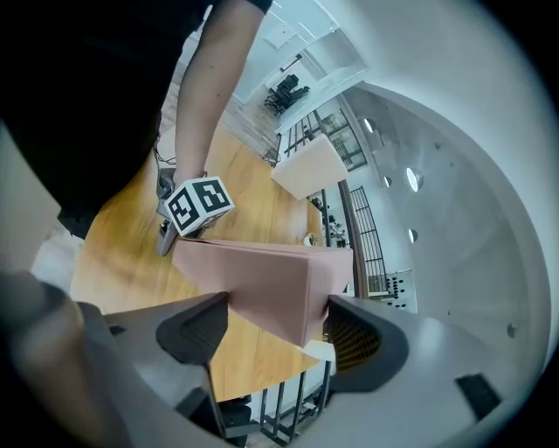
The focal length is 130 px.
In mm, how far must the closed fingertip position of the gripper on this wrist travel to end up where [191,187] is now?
165

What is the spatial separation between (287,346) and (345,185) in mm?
1230

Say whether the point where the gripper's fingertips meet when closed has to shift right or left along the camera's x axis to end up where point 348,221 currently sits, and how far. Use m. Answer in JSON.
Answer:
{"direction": "right", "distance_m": 0.527}

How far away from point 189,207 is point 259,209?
38.5 cm

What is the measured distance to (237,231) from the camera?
0.44 metres

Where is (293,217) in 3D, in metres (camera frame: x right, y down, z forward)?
(0.082, -0.066, 0.705)

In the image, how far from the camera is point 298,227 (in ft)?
2.33

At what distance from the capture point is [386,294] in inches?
153.34

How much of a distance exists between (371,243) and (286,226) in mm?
6847

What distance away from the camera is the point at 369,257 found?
5.57m

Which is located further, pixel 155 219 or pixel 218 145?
pixel 218 145

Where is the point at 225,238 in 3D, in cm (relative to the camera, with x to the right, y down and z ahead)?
(-16.8, 2.8, 40.2)

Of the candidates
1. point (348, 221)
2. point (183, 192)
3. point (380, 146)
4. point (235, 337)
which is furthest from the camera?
point (380, 146)

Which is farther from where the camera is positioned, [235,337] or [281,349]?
[281,349]

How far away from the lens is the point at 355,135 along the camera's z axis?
4737 mm

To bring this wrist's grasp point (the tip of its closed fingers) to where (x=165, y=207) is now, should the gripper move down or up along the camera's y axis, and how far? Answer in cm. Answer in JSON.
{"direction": "up", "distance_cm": 9.0}

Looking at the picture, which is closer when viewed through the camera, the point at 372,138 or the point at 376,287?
the point at 372,138

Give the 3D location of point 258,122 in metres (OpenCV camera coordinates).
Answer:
(-0.398, -2.153, 2.222)

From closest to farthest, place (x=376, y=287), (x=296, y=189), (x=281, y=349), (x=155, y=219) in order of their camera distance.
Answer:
(x=155, y=219) < (x=281, y=349) < (x=296, y=189) < (x=376, y=287)

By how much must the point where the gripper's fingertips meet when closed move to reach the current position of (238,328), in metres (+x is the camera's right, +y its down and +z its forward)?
(-0.119, 0.252, 0.236)

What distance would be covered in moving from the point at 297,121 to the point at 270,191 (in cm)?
270.0

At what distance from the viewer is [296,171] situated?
0.60 metres

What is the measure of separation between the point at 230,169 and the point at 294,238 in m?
0.43

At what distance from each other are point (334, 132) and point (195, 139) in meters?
7.20

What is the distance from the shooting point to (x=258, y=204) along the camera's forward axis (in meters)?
0.55

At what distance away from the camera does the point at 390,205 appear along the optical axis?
537.8cm

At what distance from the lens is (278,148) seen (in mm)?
2373
